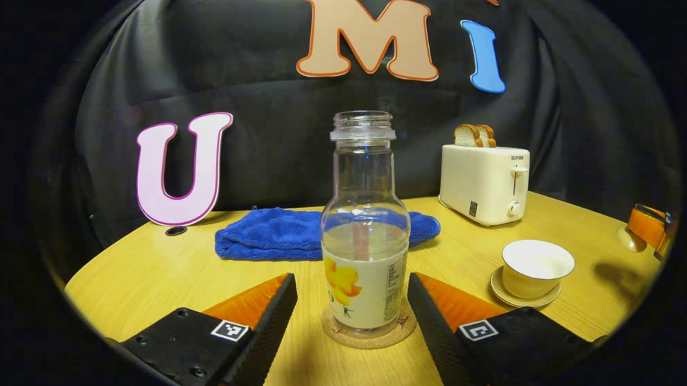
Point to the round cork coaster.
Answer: (344, 339)
